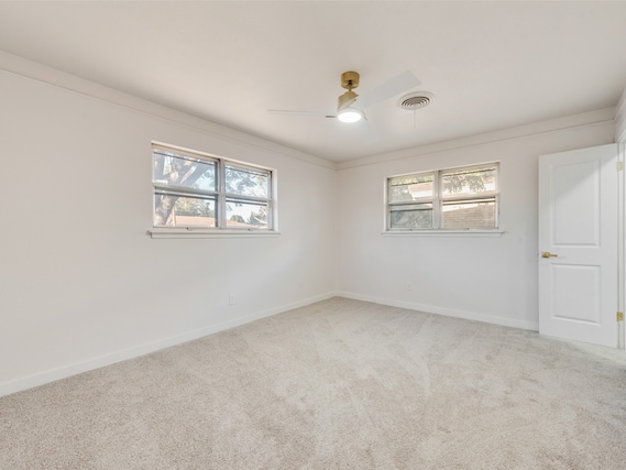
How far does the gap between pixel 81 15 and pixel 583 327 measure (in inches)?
191

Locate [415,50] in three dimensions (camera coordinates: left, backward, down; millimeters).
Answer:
(-708, -1990, -1271)

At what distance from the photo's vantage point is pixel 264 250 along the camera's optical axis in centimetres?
400

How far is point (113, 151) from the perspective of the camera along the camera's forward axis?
8.82 feet

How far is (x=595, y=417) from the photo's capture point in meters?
1.74

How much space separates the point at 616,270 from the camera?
2748 mm

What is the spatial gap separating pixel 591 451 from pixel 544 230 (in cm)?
228

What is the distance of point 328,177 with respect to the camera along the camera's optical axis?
16.5 ft

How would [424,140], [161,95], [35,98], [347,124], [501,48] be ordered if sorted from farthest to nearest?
[424,140], [347,124], [161,95], [35,98], [501,48]

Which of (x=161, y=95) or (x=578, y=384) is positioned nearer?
(x=578, y=384)

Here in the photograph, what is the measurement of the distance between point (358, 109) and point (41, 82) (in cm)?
243

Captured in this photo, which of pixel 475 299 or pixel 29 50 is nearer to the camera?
pixel 29 50

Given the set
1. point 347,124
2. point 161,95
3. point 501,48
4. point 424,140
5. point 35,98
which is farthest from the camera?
point 424,140

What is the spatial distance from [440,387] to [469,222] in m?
2.46

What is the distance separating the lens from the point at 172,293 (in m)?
3.08

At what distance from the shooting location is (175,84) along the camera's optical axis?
253 centimetres

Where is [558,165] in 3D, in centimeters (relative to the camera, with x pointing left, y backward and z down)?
(-263, -303, -74)

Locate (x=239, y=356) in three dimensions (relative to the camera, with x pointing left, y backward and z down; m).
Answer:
(0.68, -2.77, 1.13)

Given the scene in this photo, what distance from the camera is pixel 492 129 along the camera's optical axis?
3476 mm

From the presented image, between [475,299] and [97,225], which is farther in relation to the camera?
[475,299]

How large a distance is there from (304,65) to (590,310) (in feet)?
11.8

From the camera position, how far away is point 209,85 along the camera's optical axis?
2.53 meters

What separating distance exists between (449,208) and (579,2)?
2673 millimetres
